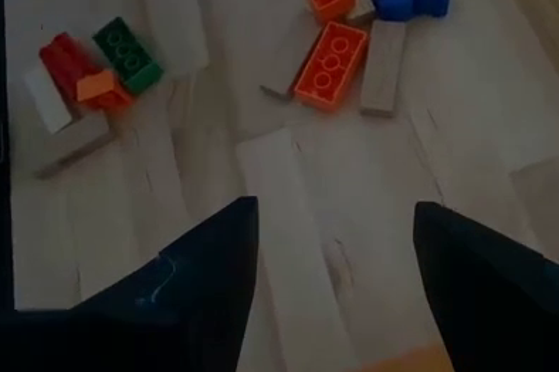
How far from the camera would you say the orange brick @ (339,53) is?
34.9 centimetres
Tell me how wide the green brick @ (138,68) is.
3.0 centimetres
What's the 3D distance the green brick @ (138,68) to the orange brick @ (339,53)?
16.7 centimetres
